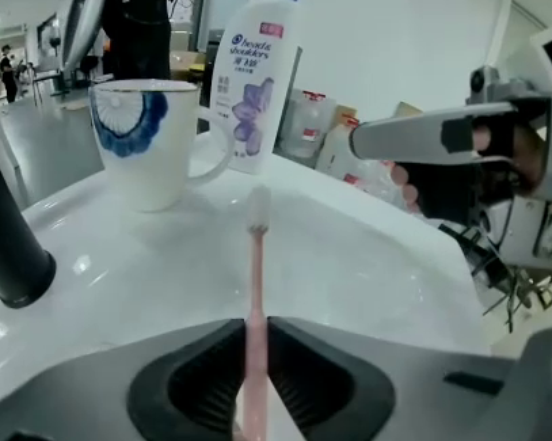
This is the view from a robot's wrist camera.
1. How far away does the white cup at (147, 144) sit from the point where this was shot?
about 10.5 centimetres
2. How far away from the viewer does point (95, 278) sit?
about 9.7 centimetres
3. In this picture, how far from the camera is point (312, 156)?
about 179.7 centimetres
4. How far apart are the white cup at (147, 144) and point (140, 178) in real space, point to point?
about 2.7 centimetres
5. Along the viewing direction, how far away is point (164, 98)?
about 9.5 centimetres
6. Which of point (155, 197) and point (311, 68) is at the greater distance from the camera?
point (311, 68)
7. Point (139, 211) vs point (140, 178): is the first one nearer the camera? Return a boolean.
false
